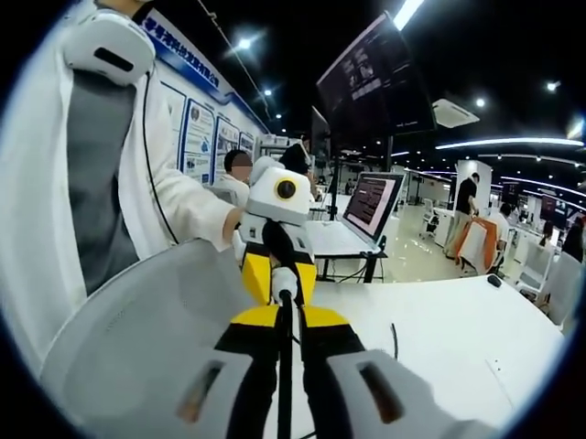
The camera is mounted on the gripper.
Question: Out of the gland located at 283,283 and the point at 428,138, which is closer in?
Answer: the gland located at 283,283

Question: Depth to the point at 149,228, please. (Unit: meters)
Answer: approximately 0.245m

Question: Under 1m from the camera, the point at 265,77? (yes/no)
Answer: no

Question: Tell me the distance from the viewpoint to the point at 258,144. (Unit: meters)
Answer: approximately 4.170m

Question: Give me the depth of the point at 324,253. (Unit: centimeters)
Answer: approximately 51.6cm

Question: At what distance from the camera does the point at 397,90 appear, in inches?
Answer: approximately 14.4in

